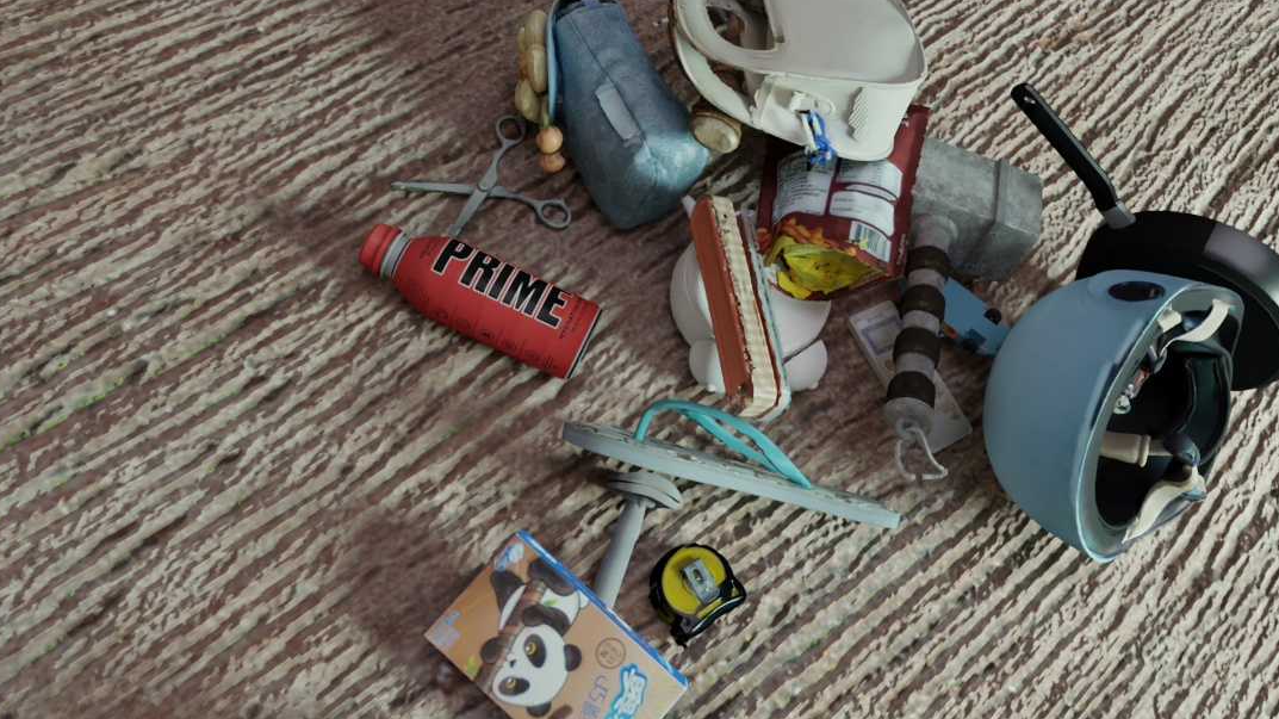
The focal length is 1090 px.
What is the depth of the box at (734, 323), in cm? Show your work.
Edges: (713, 196), (764, 423)
Actual size ≈ 16.9 cm
Size in the image = √((764 - 713)² + (423 - 196)²) = 233 px
Distance = focal length · actual size / size in the image = 1090 · 16.9 / 233 = 79.1 cm
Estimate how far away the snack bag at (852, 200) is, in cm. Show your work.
Edges: (926, 107), (778, 289)
Actual size ≈ 18.9 cm
Size in the image = √((926 - 778)² + (289 - 107)²) = 235 px
Distance = focal length · actual size / size in the image = 1090 · 18.9 / 235 = 87.7 cm
